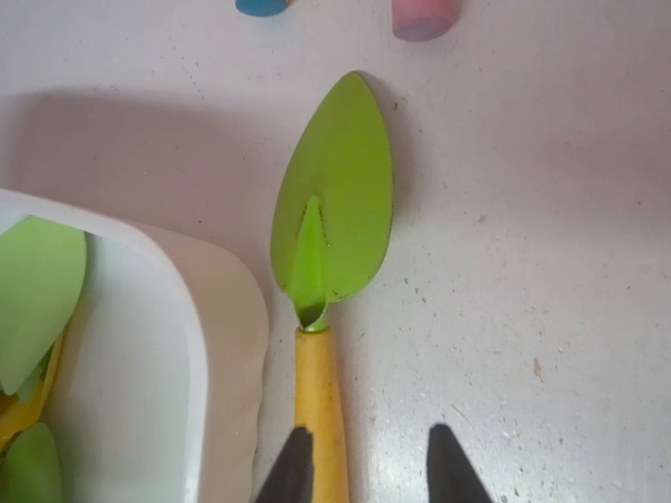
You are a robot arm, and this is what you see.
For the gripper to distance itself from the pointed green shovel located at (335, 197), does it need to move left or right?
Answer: Right
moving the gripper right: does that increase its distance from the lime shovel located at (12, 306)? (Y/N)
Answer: Y
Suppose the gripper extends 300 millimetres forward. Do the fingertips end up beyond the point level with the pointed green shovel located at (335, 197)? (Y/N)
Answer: Y
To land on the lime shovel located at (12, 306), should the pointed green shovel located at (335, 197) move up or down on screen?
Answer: Down
